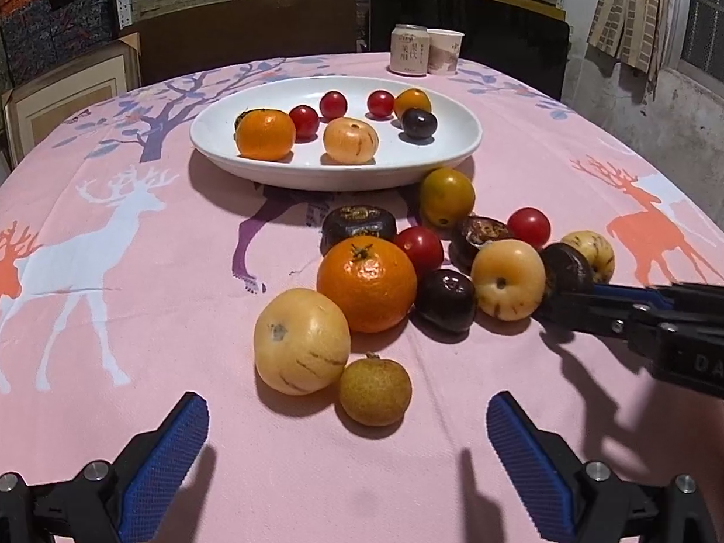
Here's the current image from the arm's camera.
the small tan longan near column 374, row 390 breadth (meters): 0.029
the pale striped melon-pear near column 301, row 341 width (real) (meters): 0.039
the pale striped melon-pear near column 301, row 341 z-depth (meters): 0.131
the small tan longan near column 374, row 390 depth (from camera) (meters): 0.132
